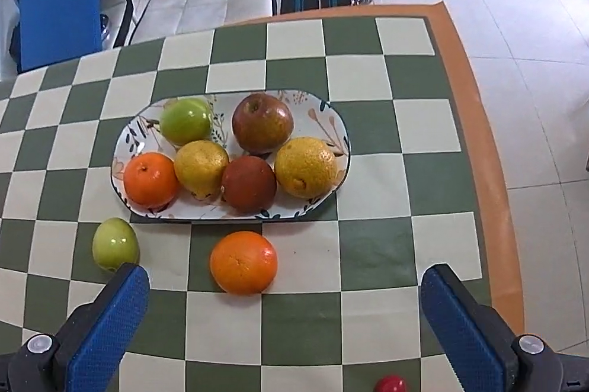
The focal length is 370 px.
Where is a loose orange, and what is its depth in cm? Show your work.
Location: (242, 260)
Opposite edges: (208, 263), (278, 263)
Size in pixels = 278 - 208 = 70 px
Actual size: about 6.6 cm
Depth = focal length * actual size / size in pixels = 370 * 6.6 / 70 = 34.9 cm
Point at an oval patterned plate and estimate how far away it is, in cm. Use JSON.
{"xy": [322, 114], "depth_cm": 41.5}
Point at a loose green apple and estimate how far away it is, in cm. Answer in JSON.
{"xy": [115, 243], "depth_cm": 35.2}
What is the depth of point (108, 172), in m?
0.439
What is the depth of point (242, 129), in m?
0.377
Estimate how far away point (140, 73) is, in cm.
50.4
